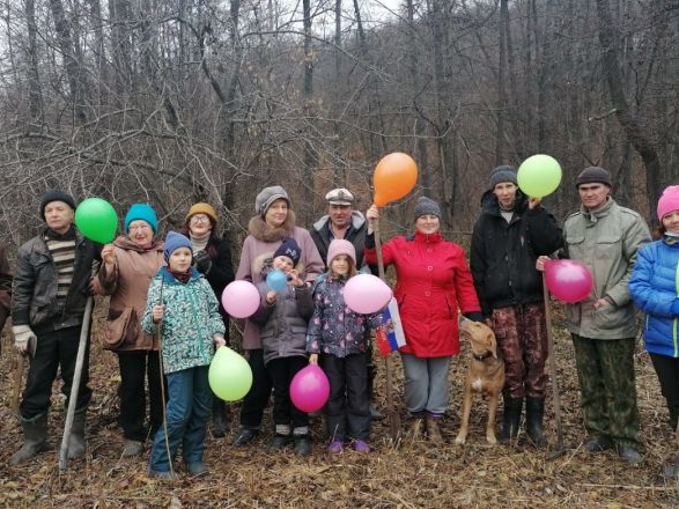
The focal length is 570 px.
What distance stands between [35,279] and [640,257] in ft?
14.0

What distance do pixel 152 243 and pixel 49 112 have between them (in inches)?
103

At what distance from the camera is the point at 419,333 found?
4.46m

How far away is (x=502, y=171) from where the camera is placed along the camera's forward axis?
14.6 ft

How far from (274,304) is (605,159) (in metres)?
8.82

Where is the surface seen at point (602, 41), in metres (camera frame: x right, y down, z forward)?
(4.15, -3.38, 9.22)

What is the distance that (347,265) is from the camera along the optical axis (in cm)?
430

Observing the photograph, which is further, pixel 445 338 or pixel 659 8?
pixel 659 8

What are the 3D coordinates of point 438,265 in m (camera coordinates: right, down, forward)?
(0.77, 0.09, 4.45)

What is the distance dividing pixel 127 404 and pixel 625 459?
12.2ft

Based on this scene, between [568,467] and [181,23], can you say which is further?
[181,23]

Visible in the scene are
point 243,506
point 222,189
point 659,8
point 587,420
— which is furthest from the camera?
point 659,8

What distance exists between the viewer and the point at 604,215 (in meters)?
4.21

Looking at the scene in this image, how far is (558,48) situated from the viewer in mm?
10801

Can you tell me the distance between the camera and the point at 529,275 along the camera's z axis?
14.4 ft

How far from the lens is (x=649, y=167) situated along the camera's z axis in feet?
29.6

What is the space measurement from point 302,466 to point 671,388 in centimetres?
260

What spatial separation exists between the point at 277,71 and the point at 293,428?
4102mm

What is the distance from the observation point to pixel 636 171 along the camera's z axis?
38.0 ft

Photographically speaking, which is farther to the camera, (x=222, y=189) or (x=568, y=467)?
(x=222, y=189)

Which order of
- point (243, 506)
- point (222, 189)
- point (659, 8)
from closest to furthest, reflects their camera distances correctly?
point (243, 506)
point (222, 189)
point (659, 8)

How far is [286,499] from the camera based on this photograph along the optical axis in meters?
3.62

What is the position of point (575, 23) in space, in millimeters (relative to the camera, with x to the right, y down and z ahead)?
(4250, -4166, 10482)
